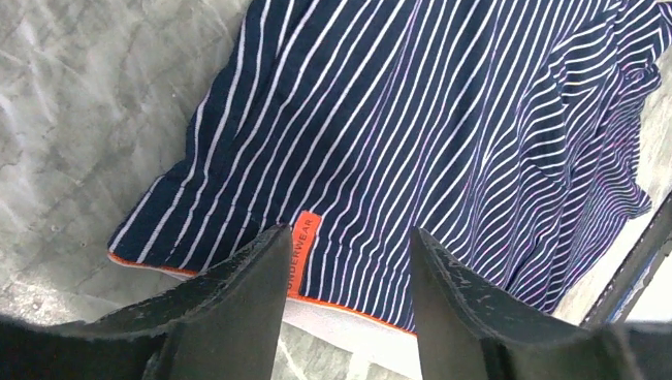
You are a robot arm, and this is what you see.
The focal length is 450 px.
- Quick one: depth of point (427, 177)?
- 0.186 m
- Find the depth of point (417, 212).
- 0.192 m
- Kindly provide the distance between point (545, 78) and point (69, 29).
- 0.198 m
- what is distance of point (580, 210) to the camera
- 0.292 m
